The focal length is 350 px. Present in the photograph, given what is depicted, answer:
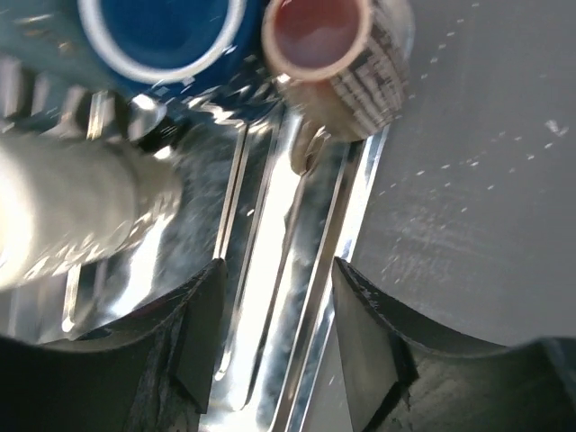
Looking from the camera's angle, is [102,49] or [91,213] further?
[91,213]

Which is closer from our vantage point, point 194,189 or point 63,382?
point 63,382

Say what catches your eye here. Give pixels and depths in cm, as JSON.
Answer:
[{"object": "dark blue mug", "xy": [162, 27], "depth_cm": 14.7}]

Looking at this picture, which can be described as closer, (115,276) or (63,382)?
(63,382)

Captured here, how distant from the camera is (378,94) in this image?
0.158m

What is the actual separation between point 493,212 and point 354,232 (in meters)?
0.089

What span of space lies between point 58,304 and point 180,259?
10.9cm

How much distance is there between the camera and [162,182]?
245 mm

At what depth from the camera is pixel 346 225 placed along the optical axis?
0.228 metres

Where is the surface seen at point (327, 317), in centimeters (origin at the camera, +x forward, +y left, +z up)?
(24.0, -2.7, -6.7)

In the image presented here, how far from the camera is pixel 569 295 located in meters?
0.224

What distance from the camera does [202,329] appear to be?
4.04 inches

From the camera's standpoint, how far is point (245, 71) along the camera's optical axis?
6.29 inches

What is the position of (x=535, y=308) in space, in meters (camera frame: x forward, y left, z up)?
(0.227, -0.162, -0.058)

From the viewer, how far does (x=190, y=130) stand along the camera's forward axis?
0.777 ft

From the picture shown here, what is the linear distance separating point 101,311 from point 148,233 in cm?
7.5

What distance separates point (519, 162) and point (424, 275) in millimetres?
91

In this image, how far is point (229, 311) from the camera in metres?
0.253
